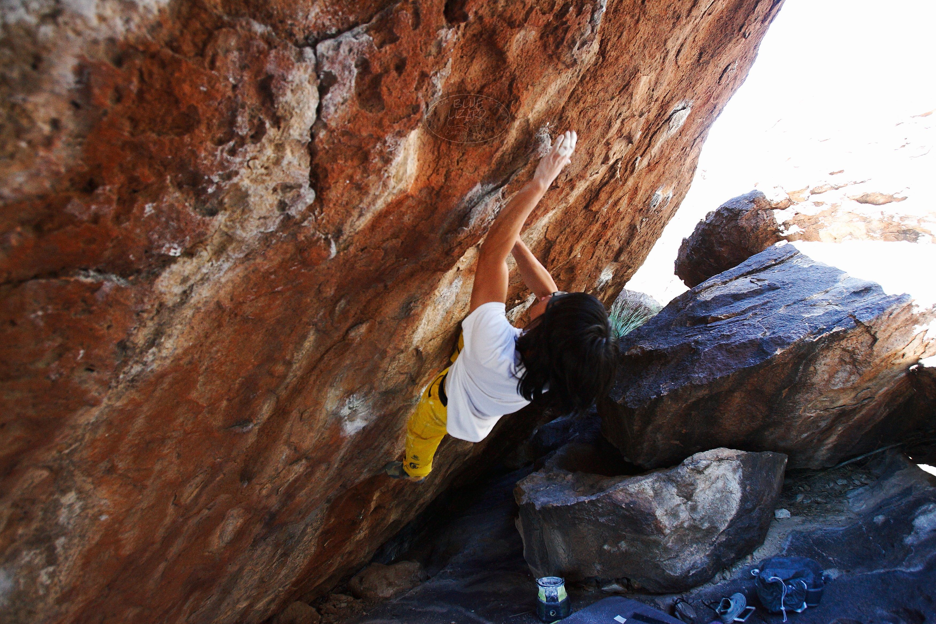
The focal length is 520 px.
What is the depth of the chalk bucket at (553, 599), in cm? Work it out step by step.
Opposite edges: (553, 576), (553, 621)
Real size: about 28.5 cm
Size in the image = 621 - 576 = 45 px
Distance from the camera = focal length * real size / size in the image = 520 * 28.5 / 45 = 329.3 cm
